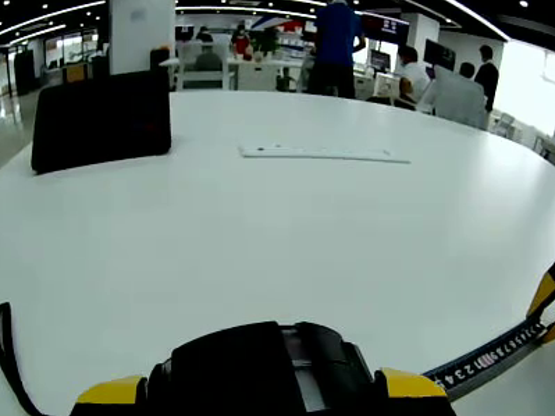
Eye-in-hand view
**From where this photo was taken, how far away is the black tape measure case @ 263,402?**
Around 0.067 m.

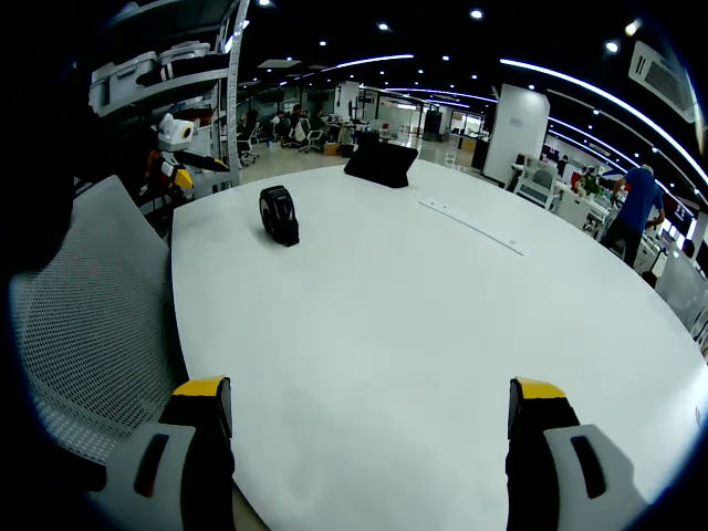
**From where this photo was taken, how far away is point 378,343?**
Around 0.244 m.

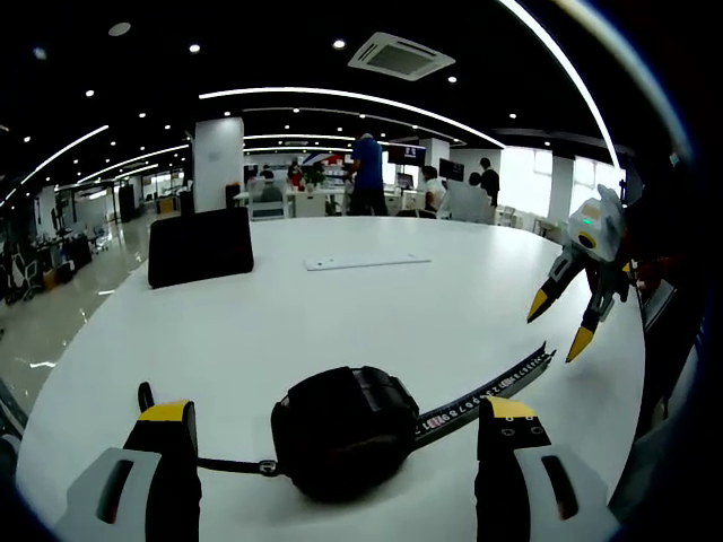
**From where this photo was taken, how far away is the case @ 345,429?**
Around 0.096 m.

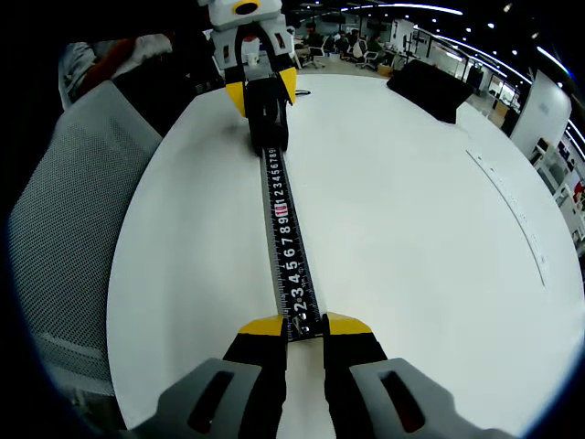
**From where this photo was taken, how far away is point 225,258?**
Around 0.152 m.

